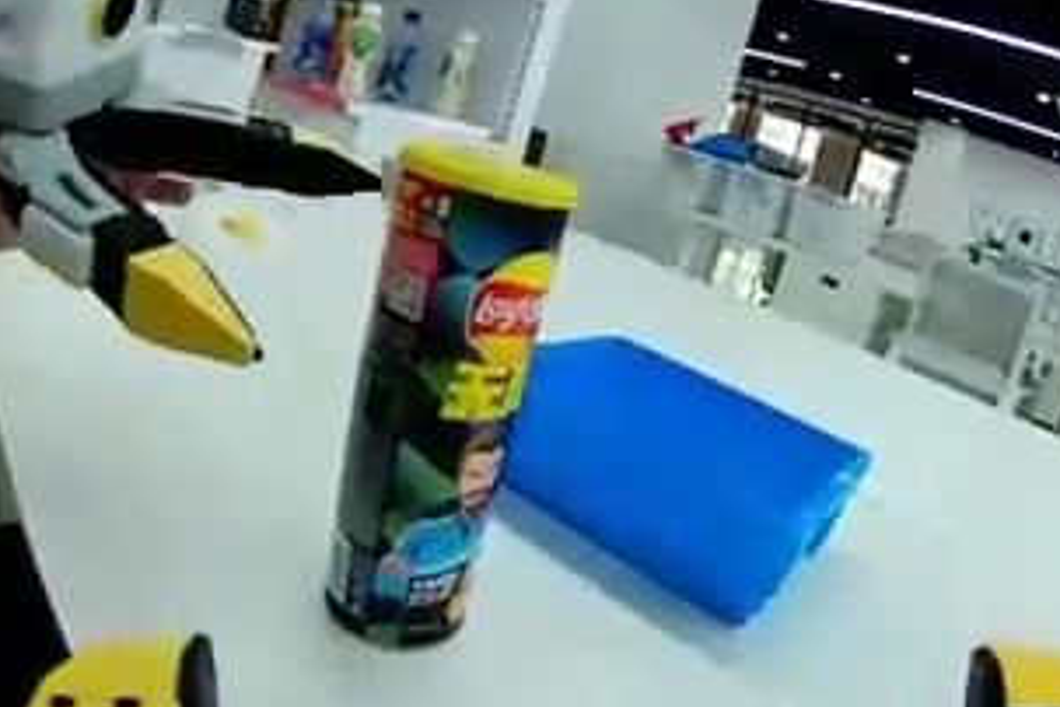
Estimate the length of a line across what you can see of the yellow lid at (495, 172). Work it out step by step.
Real size ≈ 6.2 cm
Edges: (408, 146), (576, 196)
Apparent size = √((576 − 408)² + (196 − 146)²) = 175 px
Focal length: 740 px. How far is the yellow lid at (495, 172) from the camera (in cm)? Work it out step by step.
Distance = focal length × real size ÷ apparent size = 740 × 6.2 ÷ 175 = 26.2 cm
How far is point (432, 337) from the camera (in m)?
0.256
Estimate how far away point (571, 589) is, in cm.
37.5
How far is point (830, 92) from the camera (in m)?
5.416
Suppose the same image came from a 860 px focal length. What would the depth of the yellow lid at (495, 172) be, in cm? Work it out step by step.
Distance = focal length × real size ÷ apparent size = 860 × 6.2 ÷ 175 = 30.5 cm
